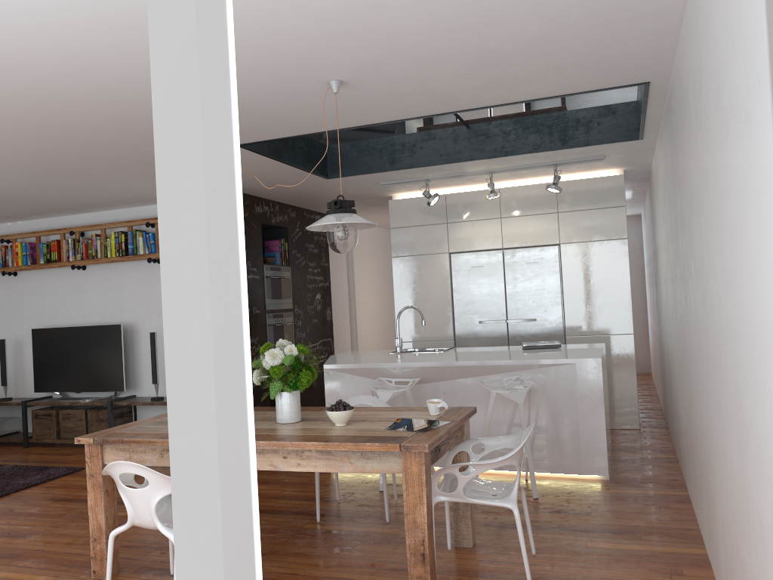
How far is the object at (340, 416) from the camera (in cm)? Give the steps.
Endpoints: (326, 412), (354, 411)
True span ≈ 14.1 cm
Apparent span = √((354 - 326)² + (412 - 411)²) = 28 px
Focal length ≈ 670 px
Distance from the camera = focal length × true span / apparent span = 670 × 14.1 / 28 = 337.4 cm
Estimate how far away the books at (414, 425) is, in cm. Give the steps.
Endpoints: (386, 429), (446, 422)
True span ≈ 29.4 cm
Apparent span = √((446 - 386)² + (429 - 422)²) = 60 px
Distance from the camera = focal length × true span / apparent span = 670 × 29.4 / 60 = 328.3 cm
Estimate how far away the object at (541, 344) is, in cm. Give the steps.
Endpoints: (521, 346), (561, 344)
True span ≈ 32.5 cm
Apparent span = √((561 - 521)² + (346 - 344)²) = 40 px
Distance from the camera = focal length × true span / apparent span = 670 × 32.5 / 40 = 544.4 cm
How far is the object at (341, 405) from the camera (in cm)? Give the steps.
Endpoints: (326, 408), (353, 406)
True span ≈ 14.1 cm
Apparent span = √((353 - 326)² + (408 - 406)²) = 27 px
Distance from the camera = focal length × true span / apparent span = 670 × 14.1 / 27 = 349.9 cm
